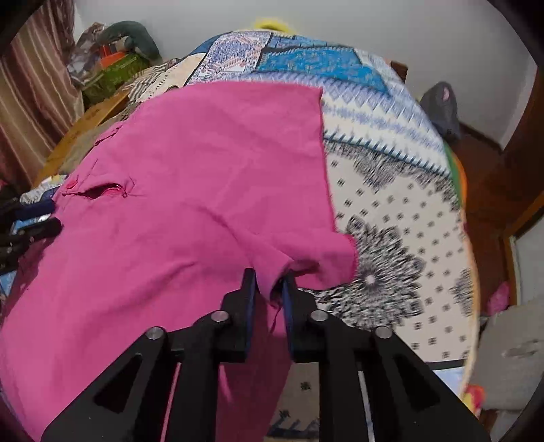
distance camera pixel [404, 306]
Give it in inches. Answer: It's roughly 5.1 inches from the lens.
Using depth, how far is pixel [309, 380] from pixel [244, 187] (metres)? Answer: It's about 0.149 metres.
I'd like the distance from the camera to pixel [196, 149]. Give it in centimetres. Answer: Approximately 18.5 centimetres.
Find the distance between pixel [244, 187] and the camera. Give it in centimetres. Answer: About 16.8 centimetres.
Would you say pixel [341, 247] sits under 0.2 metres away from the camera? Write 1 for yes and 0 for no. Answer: 1
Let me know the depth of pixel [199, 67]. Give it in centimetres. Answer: The depth is 41.3 centimetres.
